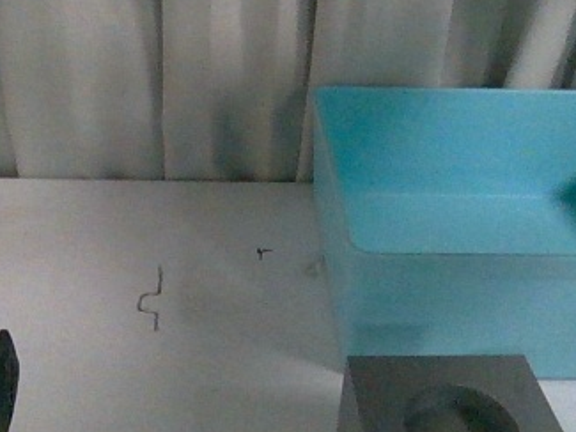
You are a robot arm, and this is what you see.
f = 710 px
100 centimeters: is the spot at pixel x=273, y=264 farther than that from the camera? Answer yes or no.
No
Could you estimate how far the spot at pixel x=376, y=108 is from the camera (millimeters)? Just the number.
588
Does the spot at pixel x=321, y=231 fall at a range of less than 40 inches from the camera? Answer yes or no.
Yes
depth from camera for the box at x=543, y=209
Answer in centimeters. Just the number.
63.3
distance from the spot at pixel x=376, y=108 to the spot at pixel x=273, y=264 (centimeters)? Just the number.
15.7
